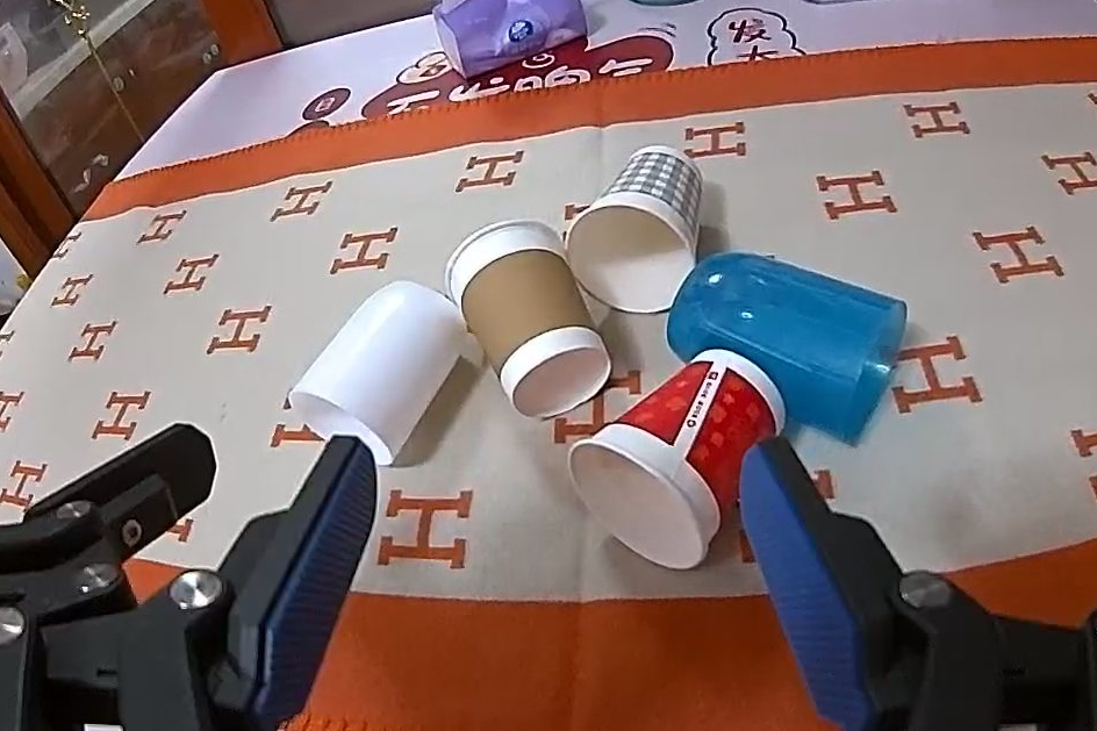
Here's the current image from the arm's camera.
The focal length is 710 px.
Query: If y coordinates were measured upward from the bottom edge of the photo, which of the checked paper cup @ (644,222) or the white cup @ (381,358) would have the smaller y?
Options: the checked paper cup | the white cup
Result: the white cup
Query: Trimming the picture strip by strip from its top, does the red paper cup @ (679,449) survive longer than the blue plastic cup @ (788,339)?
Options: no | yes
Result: yes
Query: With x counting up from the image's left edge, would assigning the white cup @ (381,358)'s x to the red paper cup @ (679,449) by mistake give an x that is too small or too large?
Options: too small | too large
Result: too small
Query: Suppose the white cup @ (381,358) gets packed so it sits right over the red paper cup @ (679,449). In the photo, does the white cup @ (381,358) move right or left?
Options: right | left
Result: right
